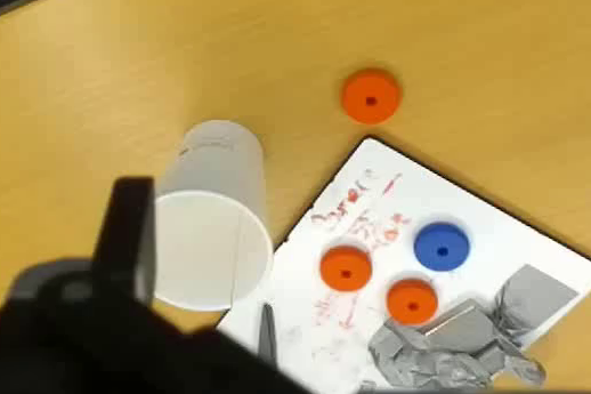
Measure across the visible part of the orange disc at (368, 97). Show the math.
True size ≈ 3.6 cm
Endpoints: (342, 97), (399, 97)
Size in the image = 399 − 342 = 57 px
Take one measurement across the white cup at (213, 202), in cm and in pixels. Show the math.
True size ≈ 12.5 cm
Endpoints: (213, 120), (213, 310)
Size in the image = 310 − 120 = 190 px
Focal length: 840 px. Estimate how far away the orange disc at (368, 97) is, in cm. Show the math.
Distance from the camera = focal length × true size / size in the image = 840 × 3.6 / 57 = 53.1 cm
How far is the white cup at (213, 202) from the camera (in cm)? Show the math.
Distance from the camera = focal length × true size / size in the image = 840 × 12.5 / 190 = 55.3 cm
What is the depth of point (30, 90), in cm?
58.9
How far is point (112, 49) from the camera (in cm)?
56.4
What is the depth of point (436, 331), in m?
0.62
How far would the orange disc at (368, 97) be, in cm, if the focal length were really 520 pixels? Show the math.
Distance from the camera = focal length × true size / size in the image = 520 × 3.6 / 57 = 32.8 cm
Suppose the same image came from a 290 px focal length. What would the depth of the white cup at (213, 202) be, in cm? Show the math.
Distance from the camera = focal length × true size / size in the image = 290 × 12.5 / 190 = 19.1 cm
